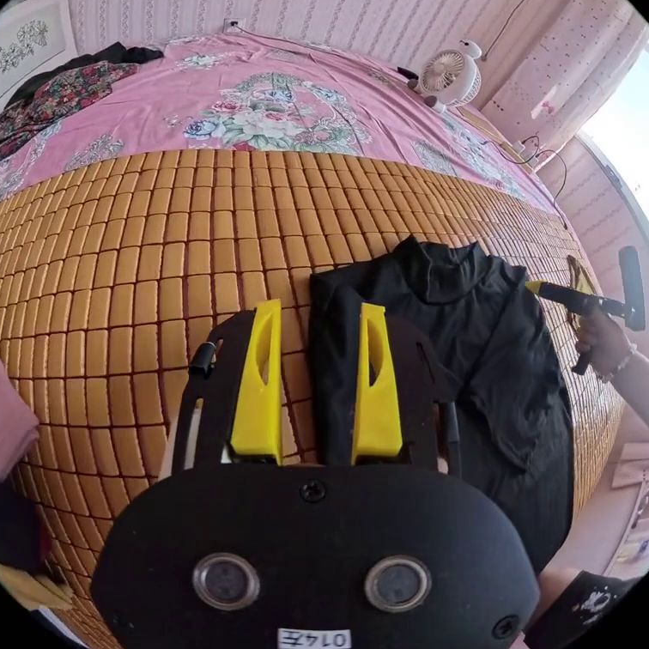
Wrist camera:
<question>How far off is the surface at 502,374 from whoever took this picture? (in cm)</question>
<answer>24.9 cm</answer>
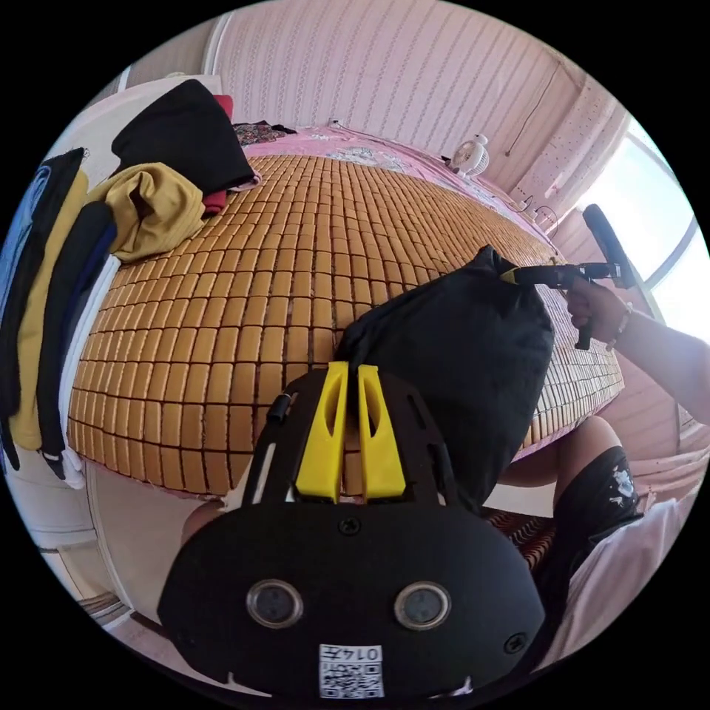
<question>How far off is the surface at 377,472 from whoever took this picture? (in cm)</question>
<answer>6.5 cm</answer>
